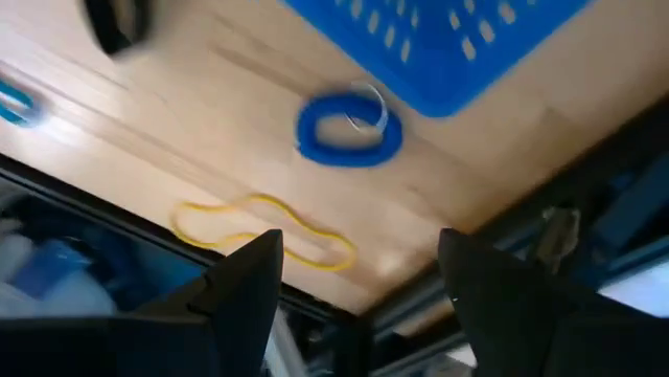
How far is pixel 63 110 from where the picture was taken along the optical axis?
21.4 cm

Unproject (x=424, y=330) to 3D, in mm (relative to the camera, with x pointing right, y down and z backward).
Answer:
(79, 122, -289)

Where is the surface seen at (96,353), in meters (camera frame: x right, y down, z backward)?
(-0.024, 0.017, -0.034)

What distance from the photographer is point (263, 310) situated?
8.5 centimetres

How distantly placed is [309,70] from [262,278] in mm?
117

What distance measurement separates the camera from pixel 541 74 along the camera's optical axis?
150 mm

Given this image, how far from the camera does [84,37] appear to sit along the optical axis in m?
0.177

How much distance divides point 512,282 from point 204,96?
0.576ft

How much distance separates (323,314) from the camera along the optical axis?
302mm

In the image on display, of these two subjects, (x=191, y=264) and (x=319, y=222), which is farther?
(x=191, y=264)

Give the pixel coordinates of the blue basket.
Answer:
(459,42)

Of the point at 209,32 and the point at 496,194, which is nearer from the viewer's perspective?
the point at 209,32

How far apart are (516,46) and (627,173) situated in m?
0.095

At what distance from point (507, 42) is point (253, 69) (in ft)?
0.384

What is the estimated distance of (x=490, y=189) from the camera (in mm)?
194

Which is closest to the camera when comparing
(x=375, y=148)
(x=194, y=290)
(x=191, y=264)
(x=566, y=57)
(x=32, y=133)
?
(x=194, y=290)

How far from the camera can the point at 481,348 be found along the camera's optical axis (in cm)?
8.3

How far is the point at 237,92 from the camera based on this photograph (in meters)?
0.184
